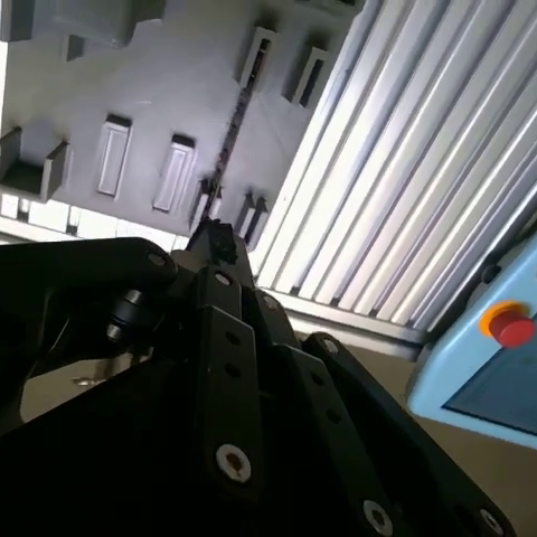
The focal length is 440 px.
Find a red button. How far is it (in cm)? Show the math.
Location: (511, 327)
Opposite edges: (499, 314), (526, 342)
Span in the image = sqrt((526 - 499)^2 + (342 - 314)^2) = 39 px
Physical span ≈ 2.9 cm
Distance = focal length * physical span / span in the image = 440 * 2.9 / 39 = 32.7 cm
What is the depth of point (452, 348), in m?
0.38
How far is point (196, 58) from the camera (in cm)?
28.8
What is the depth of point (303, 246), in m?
0.37
